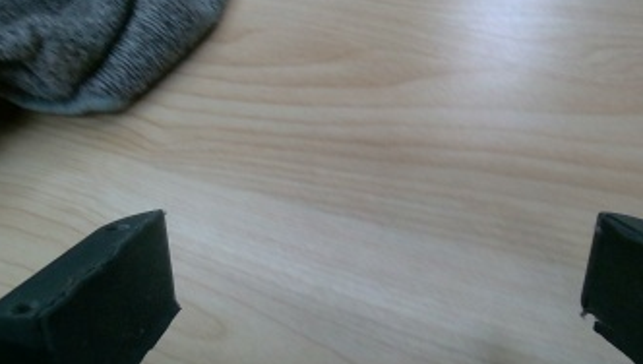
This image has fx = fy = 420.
So how far away from us is the point at 115,62 in this picture? (in inches) Leave out the unit.
6.8
Estimate, in the real 3D scene, the distance from the cloth seen at 57,31 to the point at 521,190. (in inches) Leave out the unit.
7.1
What distance is the cloth seen at 57,31 from the camera at? (in inches) Leave out the unit.
6.5
What's the depth to the point at 521,190? (in inches) Leave out the unit.
5.6
Tell me the distance from the viewpoint to the point at 221,76. (in inches) Leave out the unit.
7.4
Between the point at 150,28 and the point at 306,99, what's the distance? (in inches) Leave out the unit.
2.8
Is the point at 568,206 nearer the camera than the point at 306,99, or is it the reverse?
point at 568,206
